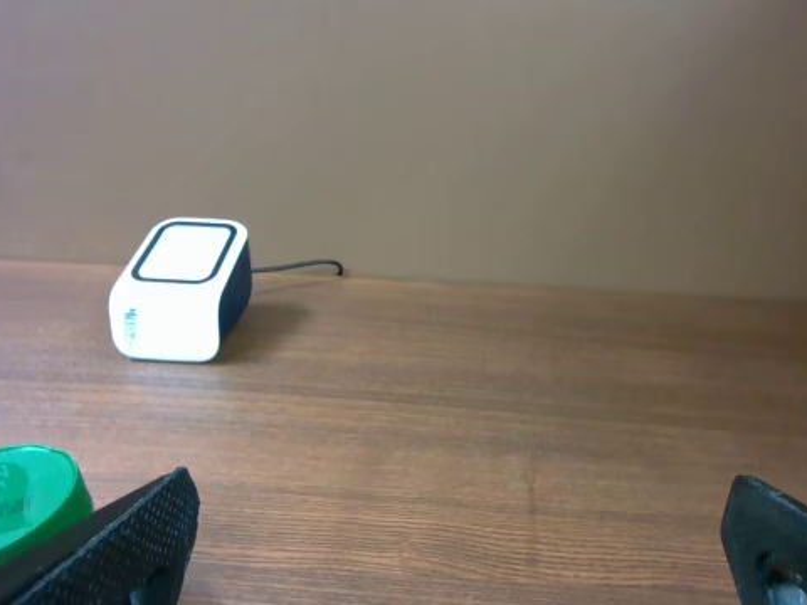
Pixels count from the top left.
Operator: How far left or right should I steer the arm to line up with the green-lidded jar at [7, 496]? (Unit: inches) Number only. Positive means left.
Robot: 7.1
Operator: How far should I advance the hand so its fingertips are level with the green-lidded jar at [7, 496]? (Unit: inches) Number only.
Robot: 3.5
